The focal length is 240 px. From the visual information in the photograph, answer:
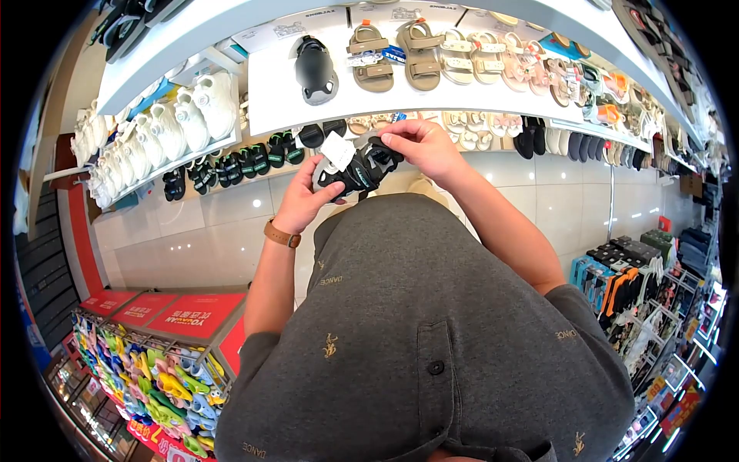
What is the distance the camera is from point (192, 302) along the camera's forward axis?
1.252 m

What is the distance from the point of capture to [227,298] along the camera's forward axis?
135.1 centimetres

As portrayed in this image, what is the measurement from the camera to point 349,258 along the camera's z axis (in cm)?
28.5

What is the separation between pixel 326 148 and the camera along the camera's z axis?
0.382 meters

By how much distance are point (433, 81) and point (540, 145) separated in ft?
3.136

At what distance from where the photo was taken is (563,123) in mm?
655

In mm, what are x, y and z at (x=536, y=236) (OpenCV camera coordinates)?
(237, 2, 298)

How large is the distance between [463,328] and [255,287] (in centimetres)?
33.7

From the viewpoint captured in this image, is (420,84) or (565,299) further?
(420,84)

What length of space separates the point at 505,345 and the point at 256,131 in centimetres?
60.1

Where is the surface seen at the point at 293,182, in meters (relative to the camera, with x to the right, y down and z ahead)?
(-0.143, -0.090, 0.376)

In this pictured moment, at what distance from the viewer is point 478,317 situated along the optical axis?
0.185 metres

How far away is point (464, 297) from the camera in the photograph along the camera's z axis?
207mm

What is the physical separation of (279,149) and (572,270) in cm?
258.9

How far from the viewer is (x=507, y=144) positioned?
1041mm

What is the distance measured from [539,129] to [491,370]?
4.233 feet

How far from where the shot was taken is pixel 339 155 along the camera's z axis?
0.358 meters

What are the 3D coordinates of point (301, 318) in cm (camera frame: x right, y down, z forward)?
(-8.0, 8.8, 23.0)

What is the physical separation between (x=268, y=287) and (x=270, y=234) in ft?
0.291
